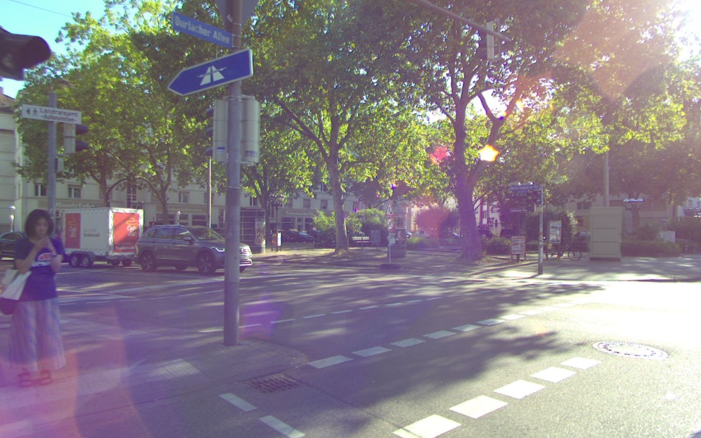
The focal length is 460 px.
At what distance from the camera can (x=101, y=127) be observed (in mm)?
25526

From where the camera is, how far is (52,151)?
89.2 feet

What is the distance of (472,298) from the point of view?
9.95 m

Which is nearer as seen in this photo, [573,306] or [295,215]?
[573,306]

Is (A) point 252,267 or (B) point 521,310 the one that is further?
(A) point 252,267

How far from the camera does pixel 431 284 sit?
1245 centimetres

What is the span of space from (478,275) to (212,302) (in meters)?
9.48

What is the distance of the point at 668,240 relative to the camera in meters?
30.7

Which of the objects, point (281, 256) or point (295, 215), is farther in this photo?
point (295, 215)

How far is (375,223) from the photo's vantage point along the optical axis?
39.7 meters

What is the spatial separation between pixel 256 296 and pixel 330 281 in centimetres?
311

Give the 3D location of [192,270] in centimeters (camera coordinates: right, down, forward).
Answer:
(-569, 177, 1600)

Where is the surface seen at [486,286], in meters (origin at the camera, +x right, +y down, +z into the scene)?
(3.48, 1.68, 12.09)

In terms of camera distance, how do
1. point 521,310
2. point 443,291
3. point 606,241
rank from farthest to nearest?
point 606,241, point 443,291, point 521,310

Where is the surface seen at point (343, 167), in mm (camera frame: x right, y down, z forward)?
(-597, -3800, 35182)

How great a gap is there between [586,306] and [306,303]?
538 cm

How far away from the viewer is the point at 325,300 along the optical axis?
31.3ft

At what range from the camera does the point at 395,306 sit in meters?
8.88

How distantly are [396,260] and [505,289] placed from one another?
10.7m

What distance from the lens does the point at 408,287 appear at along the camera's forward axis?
11.8 metres

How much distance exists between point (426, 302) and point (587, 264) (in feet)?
44.9

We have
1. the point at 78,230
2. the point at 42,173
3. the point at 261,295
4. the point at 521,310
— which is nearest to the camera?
the point at 521,310

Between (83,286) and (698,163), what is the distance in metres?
54.0
